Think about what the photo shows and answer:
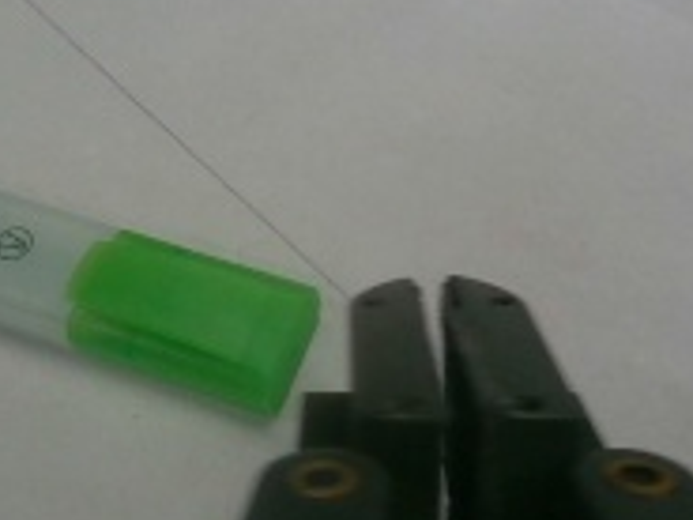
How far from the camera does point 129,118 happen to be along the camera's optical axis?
18.6 cm

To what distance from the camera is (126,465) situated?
0.146m

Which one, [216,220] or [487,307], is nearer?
[487,307]

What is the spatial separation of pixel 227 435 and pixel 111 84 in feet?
0.299

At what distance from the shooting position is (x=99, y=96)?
7.50 inches

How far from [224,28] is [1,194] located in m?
0.067

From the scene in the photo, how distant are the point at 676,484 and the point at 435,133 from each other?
0.119 metres

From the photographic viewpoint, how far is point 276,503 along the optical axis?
0.066m

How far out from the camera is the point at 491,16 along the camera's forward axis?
193mm

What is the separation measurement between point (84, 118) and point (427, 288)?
0.088 meters

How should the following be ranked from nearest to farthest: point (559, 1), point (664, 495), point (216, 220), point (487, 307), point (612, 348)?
1. point (664, 495)
2. point (487, 307)
3. point (612, 348)
4. point (216, 220)
5. point (559, 1)

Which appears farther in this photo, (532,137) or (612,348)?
(532,137)

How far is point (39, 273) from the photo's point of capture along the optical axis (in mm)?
150

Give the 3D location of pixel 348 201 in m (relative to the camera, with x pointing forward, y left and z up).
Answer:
(0.170, 0.000, 0.012)

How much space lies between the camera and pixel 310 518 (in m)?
0.064

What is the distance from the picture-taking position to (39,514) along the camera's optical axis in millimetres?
142

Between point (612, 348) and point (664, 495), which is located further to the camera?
point (612, 348)

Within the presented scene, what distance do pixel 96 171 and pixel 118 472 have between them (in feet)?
0.224

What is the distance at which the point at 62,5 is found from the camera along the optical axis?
20.7 cm

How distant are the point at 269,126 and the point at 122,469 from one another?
0.261ft

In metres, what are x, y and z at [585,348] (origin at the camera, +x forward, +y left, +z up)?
(0.150, -0.044, -0.016)

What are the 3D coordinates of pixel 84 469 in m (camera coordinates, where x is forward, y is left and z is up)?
(0.146, 0.047, -0.038)

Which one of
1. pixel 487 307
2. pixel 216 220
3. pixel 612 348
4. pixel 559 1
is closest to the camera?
pixel 487 307
